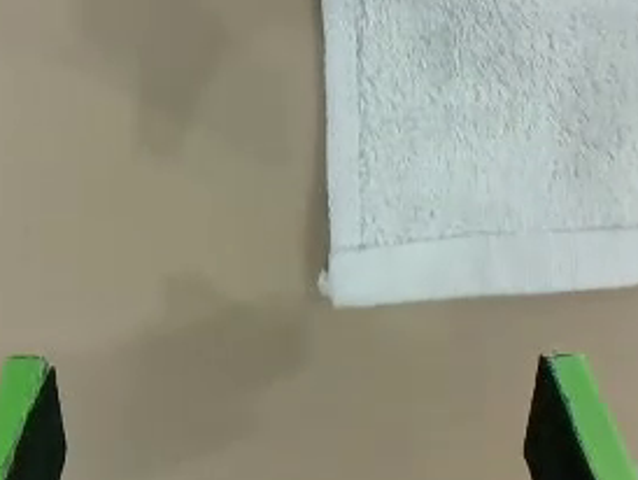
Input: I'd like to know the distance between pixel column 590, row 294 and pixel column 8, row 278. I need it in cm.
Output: 14.4
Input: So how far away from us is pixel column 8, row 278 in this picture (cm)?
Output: 19.3
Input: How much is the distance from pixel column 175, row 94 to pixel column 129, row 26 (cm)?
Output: 1.8
